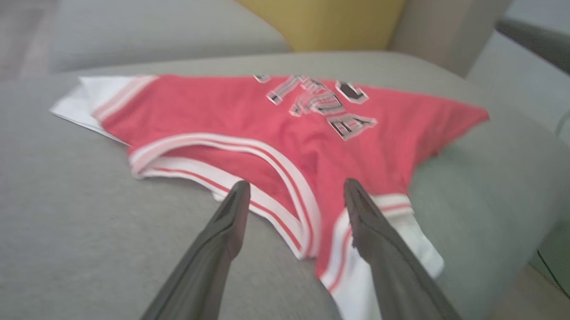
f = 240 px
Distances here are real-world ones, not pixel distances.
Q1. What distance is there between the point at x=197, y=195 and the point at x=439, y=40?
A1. about 79.0 cm

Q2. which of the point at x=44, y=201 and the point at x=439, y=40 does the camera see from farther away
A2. the point at x=439, y=40

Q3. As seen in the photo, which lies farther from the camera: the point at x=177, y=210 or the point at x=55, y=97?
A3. the point at x=55, y=97

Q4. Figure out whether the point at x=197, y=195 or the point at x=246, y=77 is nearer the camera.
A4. the point at x=197, y=195

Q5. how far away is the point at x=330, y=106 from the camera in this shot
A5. about 25.9 cm

